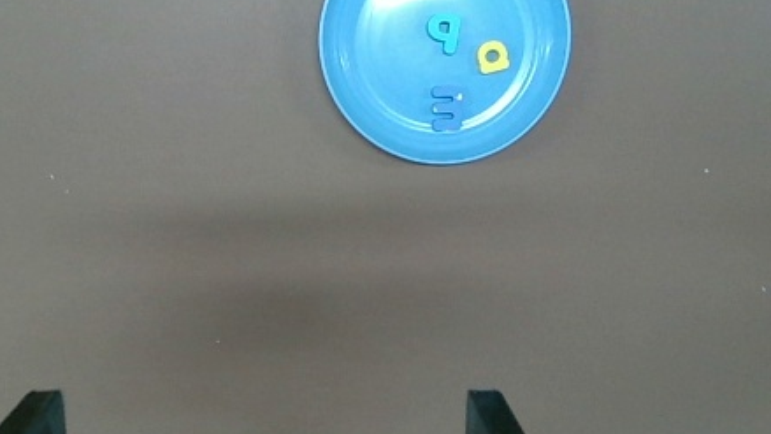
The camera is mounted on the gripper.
Operator question: is the blue plate at (x=443, y=39) to the gripper's left in this view? Return a boolean.
=> false
If we only count the gripper's forward direction, how far is the blue plate at (x=443, y=39) from the fingertips in cm?
=> 39.4 cm
vertical offset of the blue plate at (x=443, y=39) from the tool axis in the end effector's frame in cm?
=> up: 11.5 cm
